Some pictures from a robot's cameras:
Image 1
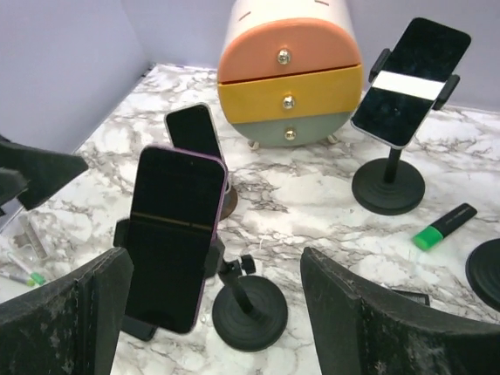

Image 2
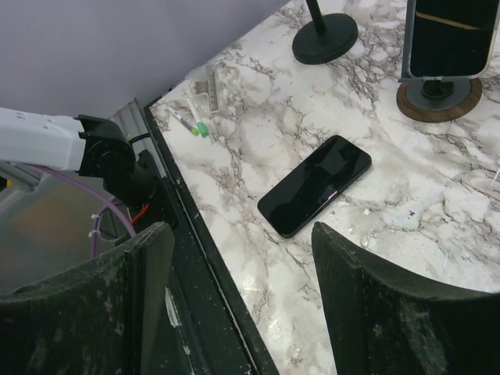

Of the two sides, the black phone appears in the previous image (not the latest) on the right.
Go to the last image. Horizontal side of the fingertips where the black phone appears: right
